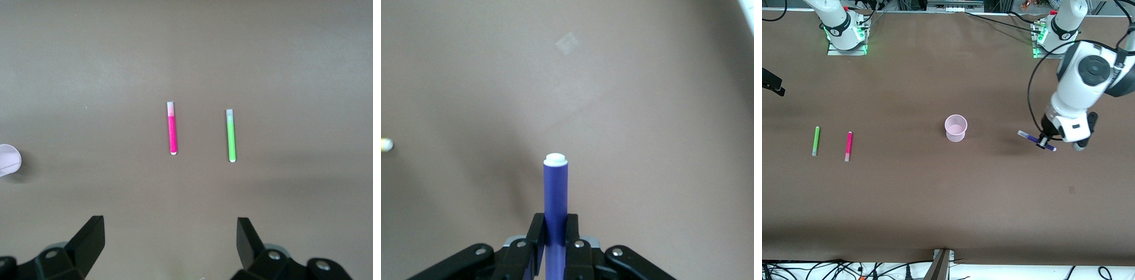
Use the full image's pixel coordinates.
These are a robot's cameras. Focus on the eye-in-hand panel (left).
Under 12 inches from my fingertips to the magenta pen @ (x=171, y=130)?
no
